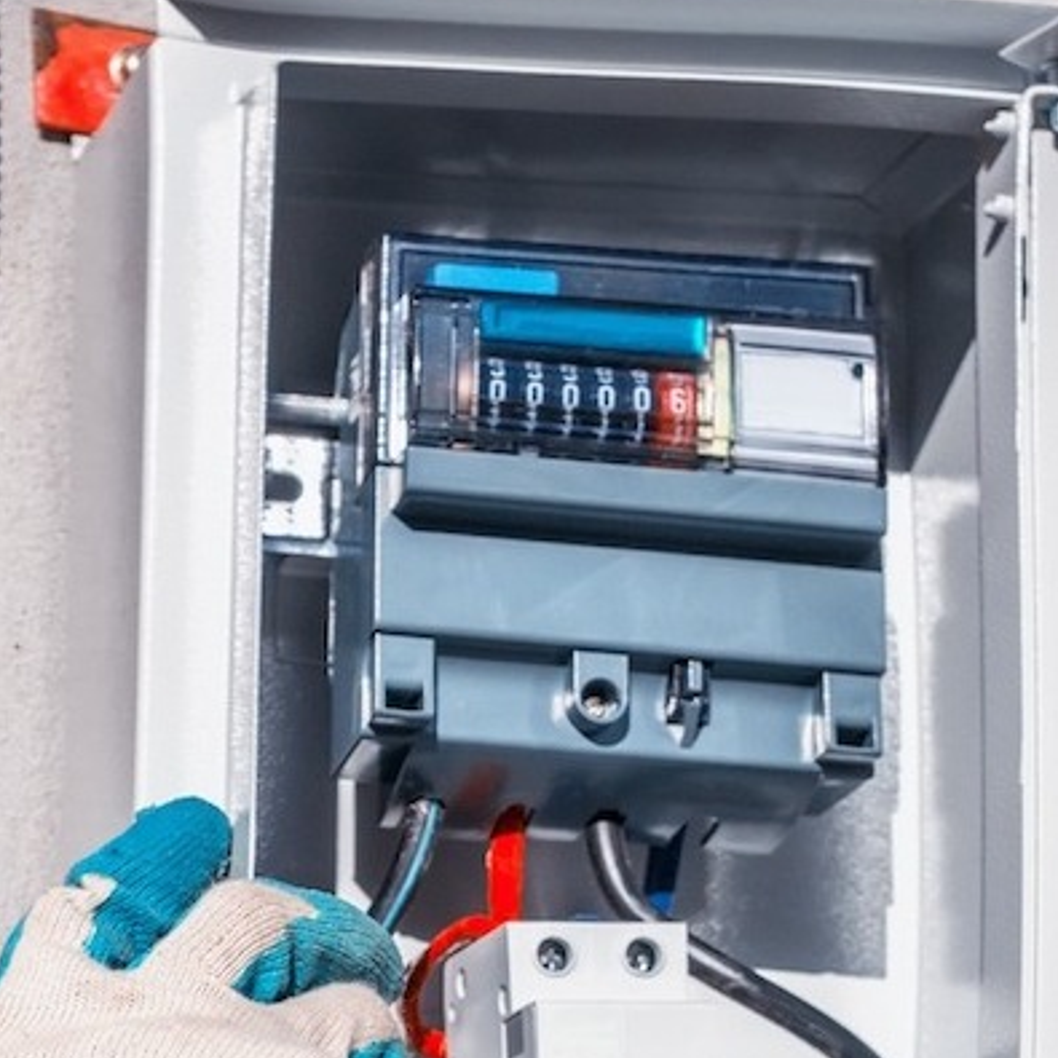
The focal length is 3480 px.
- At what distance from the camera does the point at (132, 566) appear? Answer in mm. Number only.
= 693
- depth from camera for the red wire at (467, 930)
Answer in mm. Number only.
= 724
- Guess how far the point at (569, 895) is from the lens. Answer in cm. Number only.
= 75.3
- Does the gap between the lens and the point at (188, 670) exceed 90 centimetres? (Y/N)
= N.
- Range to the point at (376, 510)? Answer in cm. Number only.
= 70.3
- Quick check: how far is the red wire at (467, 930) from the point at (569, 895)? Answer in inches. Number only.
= 1.5
